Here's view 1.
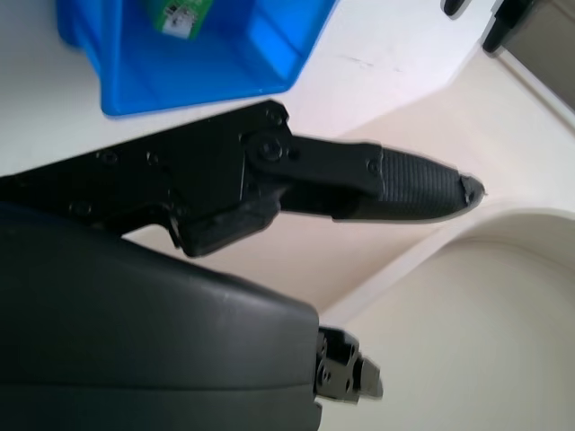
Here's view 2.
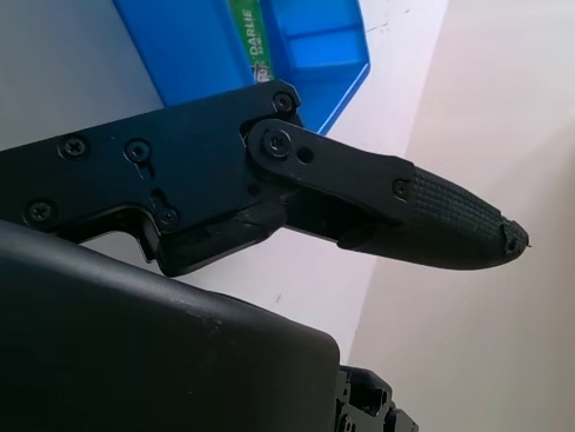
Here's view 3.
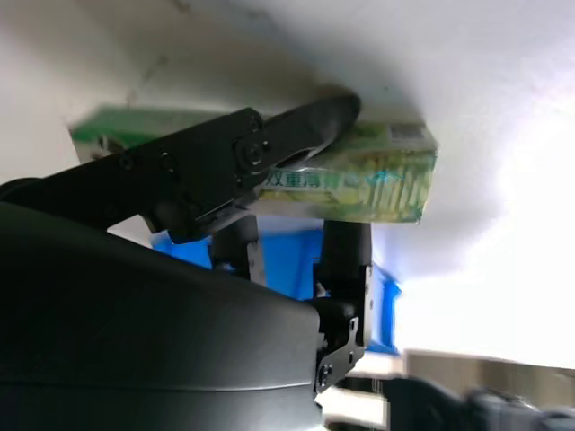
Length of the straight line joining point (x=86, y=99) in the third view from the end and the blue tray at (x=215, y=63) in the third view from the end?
Around 12.1 centimeters.
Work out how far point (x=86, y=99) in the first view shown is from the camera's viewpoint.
Roughly 29.6 centimeters from the viewpoint.
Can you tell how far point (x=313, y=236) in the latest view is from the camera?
That's 27.6 centimeters.
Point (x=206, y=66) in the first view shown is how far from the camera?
Approximately 26.2 centimeters.
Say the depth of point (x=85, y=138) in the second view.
I'd say 7.6 centimeters.
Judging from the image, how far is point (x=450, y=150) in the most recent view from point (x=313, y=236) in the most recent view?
Around 12.7 centimeters.
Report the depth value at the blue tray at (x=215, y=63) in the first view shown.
About 26.8 centimeters.
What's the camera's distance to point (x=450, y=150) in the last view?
The camera is 17.8 centimeters from point (x=450, y=150) in the last view.
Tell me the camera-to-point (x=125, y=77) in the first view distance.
It's roughly 22.5 centimeters from the lens.
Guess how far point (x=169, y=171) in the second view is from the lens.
8.0 centimeters from the camera.
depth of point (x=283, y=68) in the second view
Maybe 36.3 centimeters.
